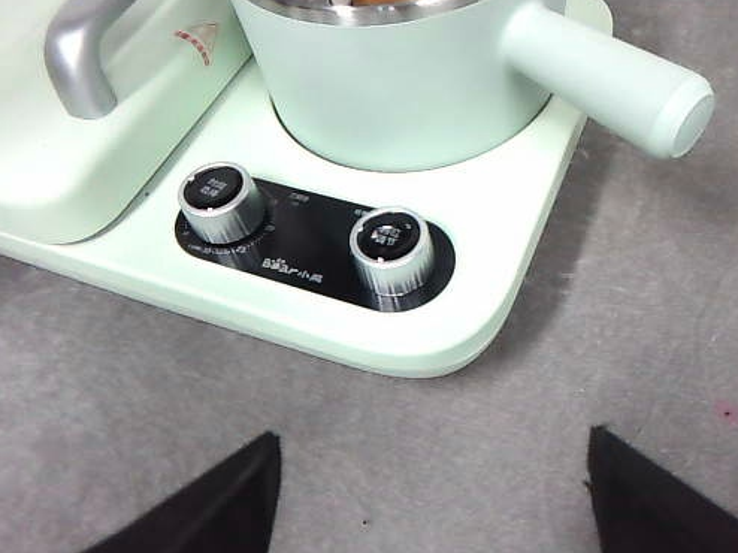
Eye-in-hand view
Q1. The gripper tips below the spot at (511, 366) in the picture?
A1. Yes.

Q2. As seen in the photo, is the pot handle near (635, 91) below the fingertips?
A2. No.

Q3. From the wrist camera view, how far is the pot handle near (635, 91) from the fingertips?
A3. The pot handle near (635, 91) is 0.173 metres away.

